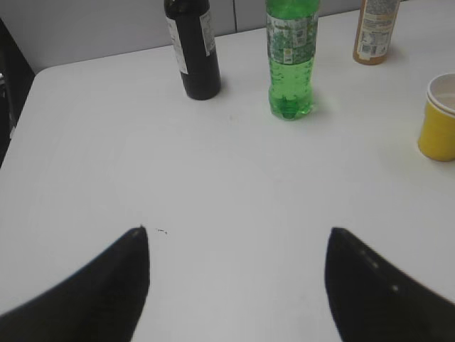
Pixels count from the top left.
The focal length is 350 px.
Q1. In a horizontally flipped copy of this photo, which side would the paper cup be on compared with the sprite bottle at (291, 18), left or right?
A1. Left.

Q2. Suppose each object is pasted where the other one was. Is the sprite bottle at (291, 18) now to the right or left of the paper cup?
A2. Right.

